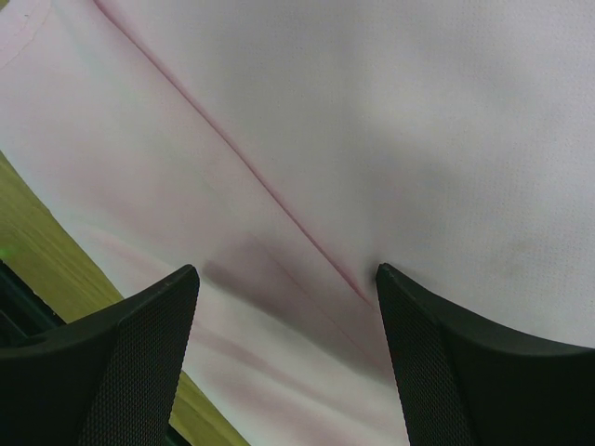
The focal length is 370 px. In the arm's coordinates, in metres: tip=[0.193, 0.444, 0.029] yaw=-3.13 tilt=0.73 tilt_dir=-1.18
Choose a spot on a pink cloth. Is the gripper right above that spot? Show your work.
Pink cloth: at (282, 146)
Spot straight below the gripper: (297, 262)
Gap right in the image ≈ -0.005 m
Gap up in the image ≈ 0.051 m
Image right, in the arm's axes = (cos(yaw), sin(yaw)) = (cos(-3.13), sin(-3.13)) = (-1.000, -0.012)
Image up, in the arm's axes = (-sin(yaw), cos(yaw)) = (0.012, -1.000)
Move = gap right × image right + gap up × image up = -0.005 × (-1.000, -0.012) + 0.051 × (0.012, -1.000) = (0.006, -0.051) m
Goal = tip + move = (0.193, 0.444) + (0.006, -0.051) = (0.199, 0.393) m
Distance to move = √(0.006² + (-0.051)²) = 0.051 m
Lined up (within 0.02 m)? 0.051 ≥ 0.02, so no
